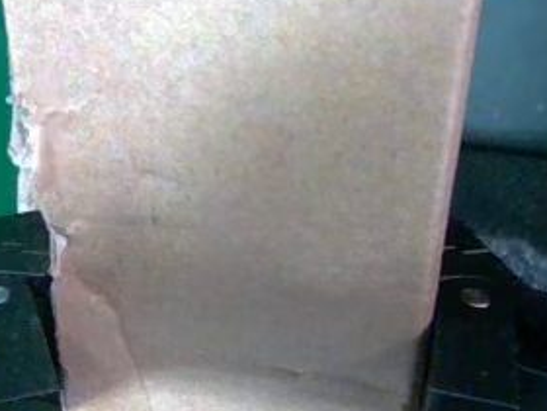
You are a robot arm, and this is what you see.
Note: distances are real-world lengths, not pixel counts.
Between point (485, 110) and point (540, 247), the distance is 9.5 cm.
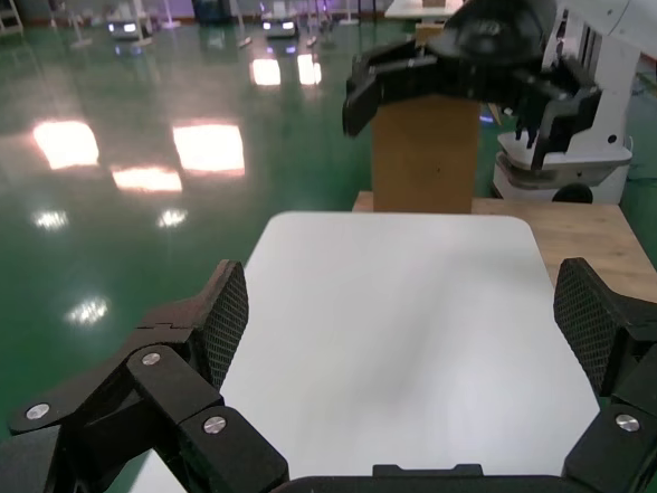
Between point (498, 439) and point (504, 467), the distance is 3.9 cm.
